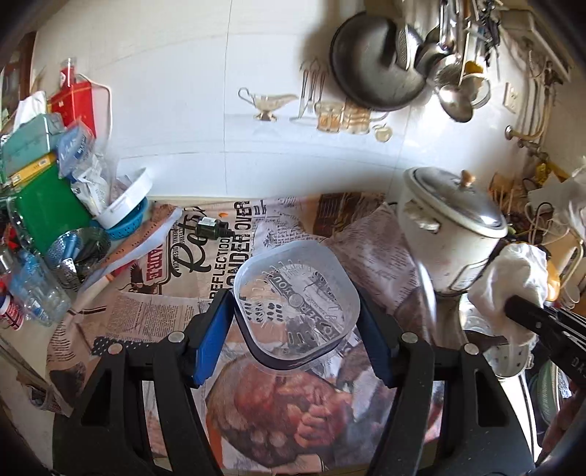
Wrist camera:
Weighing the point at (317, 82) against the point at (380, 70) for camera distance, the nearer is the point at (380, 70).
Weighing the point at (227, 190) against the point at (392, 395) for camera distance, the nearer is the point at (392, 395).
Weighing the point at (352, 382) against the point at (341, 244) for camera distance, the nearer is the point at (352, 382).
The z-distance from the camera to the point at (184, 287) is 0.371 m.
